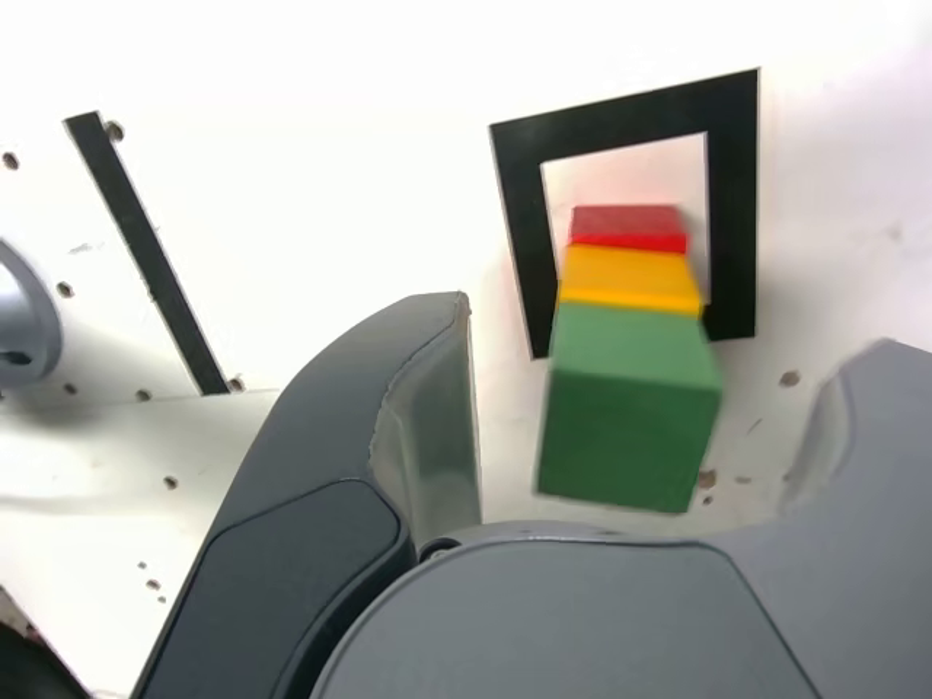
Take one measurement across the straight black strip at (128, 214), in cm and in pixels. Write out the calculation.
True size ≈ 14.9 cm
Edges: (79, 115), (218, 393)
Size in pixels = √((218 - 79)² + (393 - 115)²) = 311 px
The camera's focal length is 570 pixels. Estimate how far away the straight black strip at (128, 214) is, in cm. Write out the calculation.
Distance = focal length · true size / size in pixels = 570 · 14.9 / 311 = 27.3 cm
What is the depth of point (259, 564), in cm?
6.6
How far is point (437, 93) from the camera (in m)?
0.221
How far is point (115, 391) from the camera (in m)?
0.332
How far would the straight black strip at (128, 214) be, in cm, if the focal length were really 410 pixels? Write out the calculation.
Distance = focal length · true size / size in pixels = 410 · 14.9 / 311 = 19.6 cm
